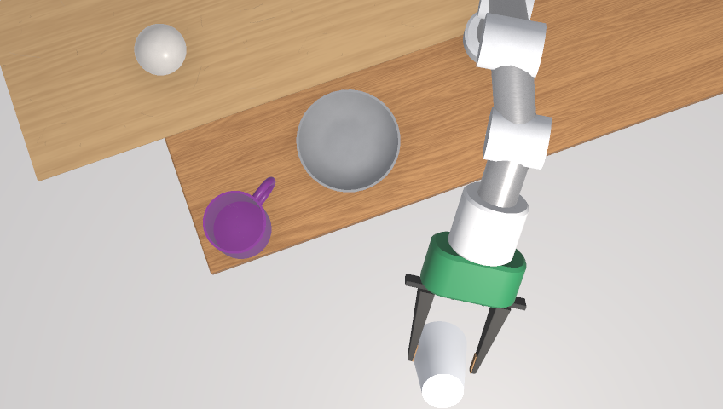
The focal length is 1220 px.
Prompt: When you look at this photo, can you tell me which of the two, the bowl at (348, 141) or the cup at (441, 364), is positioned farther away from the camera that took it?
Response: It would be the bowl.

Prompt: What distance is the ball at (160, 49) from the camera at?
Response: That's 1.55 m.

Prompt: how about pixel (2, 363), is it farther than 1 m from the camera
Yes or no?
Response: yes

Prompt: How far from the cup at (441, 364) is the ball at (160, 49)?
Response: ~0.55 m

Prompt: what is distance of pixel (336, 178) to the camera
Response: 1.59 m, roughly.

Prompt: Of the mug at (239, 221) and pixel (308, 256), is the latter farther from the camera? Yes or no?
Response: yes

Prompt: Determine whether pixel (413, 31) is positioned farther from the camera than pixel (392, 222). Yes or no?
Response: no

